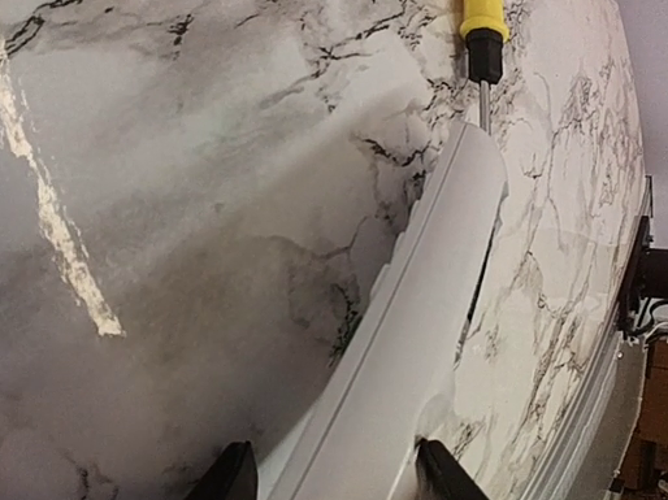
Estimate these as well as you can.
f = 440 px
What's the planar correction from the current tool axis to the screwdriver (millimeters)? Roughly is fine. Answer: right by 55, then up by 96
Distance the end effector must still advance to draw level with the screwdriver (millimeters)? Roughly is fine. Just the number. Answer: 97
